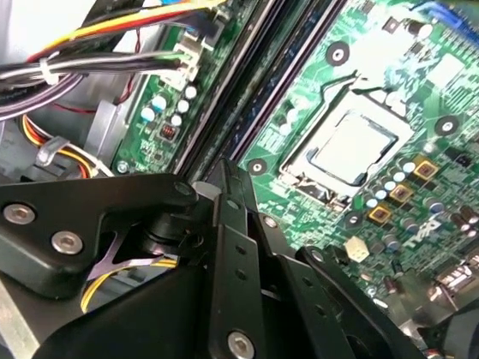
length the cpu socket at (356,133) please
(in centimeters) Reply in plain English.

The span of the cpu socket at (356,133) along its longest direction is 7.2 cm.

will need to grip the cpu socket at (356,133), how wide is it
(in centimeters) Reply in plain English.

The cpu socket at (356,133) measures 5.1 cm across.

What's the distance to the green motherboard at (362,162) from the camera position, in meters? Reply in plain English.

In this image, the depth of the green motherboard at (362,162) is roughly 0.197 m.

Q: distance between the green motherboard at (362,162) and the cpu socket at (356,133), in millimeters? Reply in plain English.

The cpu socket at (356,133) lies at a distance from the green motherboard at (362,162) of about 19 mm.

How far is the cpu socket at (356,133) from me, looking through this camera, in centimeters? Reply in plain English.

The cpu socket at (356,133) lies at roughly 18.7 cm from the camera.

